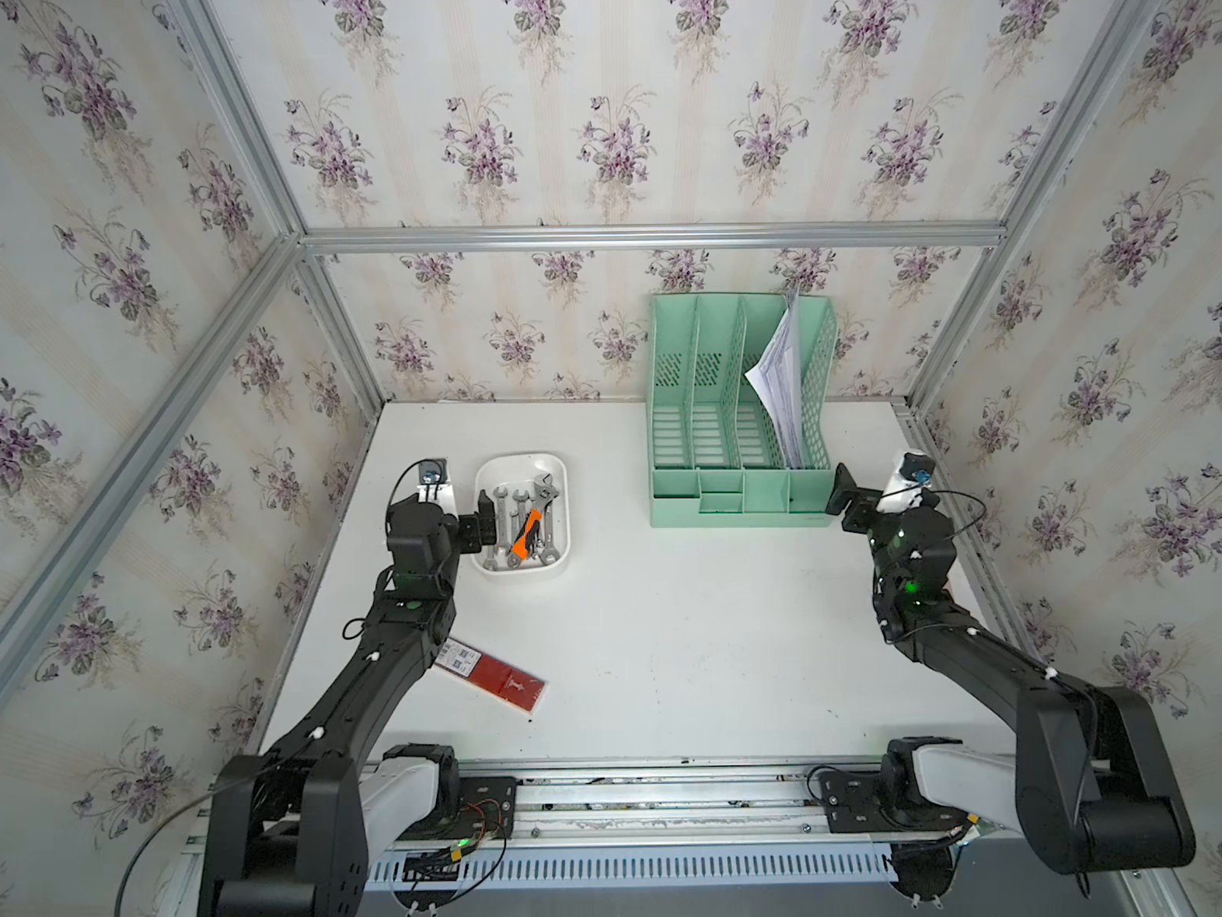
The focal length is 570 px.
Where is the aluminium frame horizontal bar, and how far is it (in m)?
(404, 232), 0.974 m
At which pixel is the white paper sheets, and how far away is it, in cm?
(775, 372), 90.9 cm
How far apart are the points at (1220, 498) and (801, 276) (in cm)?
66.7
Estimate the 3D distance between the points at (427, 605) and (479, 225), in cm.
65.5
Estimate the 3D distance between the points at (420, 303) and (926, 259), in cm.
94.3
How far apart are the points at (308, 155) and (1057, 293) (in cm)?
118.6
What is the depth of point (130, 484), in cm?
61.1
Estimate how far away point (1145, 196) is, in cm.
74.6
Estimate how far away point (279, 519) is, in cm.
94.7
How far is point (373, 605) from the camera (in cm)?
64.2
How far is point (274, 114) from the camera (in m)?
0.830
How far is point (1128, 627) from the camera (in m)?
0.776
